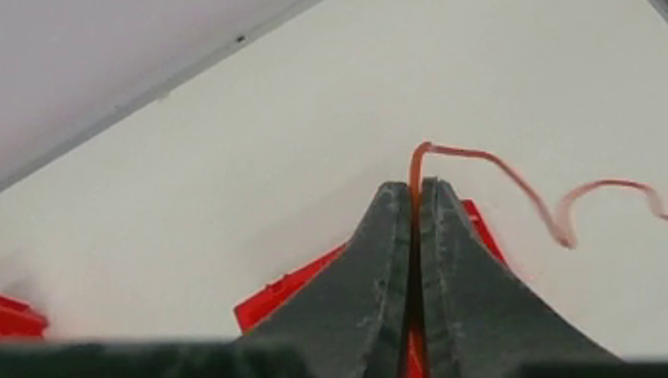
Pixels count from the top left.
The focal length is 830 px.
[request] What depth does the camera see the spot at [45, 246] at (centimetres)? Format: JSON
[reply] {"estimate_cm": 75.9}
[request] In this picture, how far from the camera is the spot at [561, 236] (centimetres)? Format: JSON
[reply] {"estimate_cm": 60.6}
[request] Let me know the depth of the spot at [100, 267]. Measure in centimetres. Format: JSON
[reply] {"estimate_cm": 73.2}
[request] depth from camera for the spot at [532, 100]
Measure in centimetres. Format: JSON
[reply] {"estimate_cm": 65.4}
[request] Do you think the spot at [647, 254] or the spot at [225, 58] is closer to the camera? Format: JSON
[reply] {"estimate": "spot at [647, 254]"}
